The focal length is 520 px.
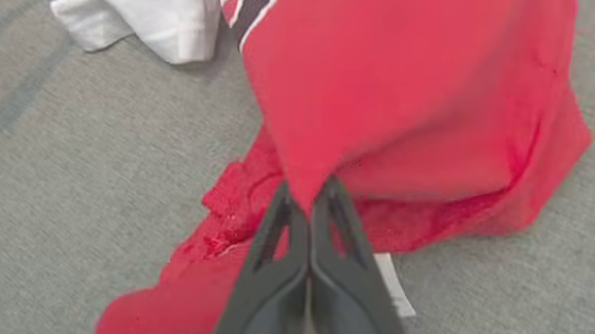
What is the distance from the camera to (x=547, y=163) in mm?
183

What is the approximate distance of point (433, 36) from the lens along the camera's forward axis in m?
0.146

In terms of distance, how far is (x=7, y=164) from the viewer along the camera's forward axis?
0.898 feet

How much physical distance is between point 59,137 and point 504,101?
0.218 m

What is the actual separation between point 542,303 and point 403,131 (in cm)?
9.6

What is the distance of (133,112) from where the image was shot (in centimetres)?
26.4

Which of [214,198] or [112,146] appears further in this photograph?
[112,146]

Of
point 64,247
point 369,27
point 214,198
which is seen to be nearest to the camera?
point 369,27

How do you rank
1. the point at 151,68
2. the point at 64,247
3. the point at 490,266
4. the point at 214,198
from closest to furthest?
the point at 490,266, the point at 214,198, the point at 64,247, the point at 151,68

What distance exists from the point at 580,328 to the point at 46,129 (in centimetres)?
26.1

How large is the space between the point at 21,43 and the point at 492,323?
29.7 centimetres

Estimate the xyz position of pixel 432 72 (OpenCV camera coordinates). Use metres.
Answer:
(0.037, -0.026, 0.140)

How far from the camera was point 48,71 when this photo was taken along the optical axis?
29.3 cm

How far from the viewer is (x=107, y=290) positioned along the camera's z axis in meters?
0.229

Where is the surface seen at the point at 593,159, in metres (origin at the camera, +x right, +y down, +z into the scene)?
(0.115, -0.003, 0.199)

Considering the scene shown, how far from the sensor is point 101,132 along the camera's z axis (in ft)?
0.866

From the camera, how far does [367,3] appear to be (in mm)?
147

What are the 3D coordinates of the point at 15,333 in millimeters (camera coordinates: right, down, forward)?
(-126, 75, 235)

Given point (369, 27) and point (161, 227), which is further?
point (161, 227)

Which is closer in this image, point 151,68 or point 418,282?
point 418,282

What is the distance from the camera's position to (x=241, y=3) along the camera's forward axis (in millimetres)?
161

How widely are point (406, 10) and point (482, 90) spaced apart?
0.032 meters

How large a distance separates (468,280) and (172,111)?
0.516 feet
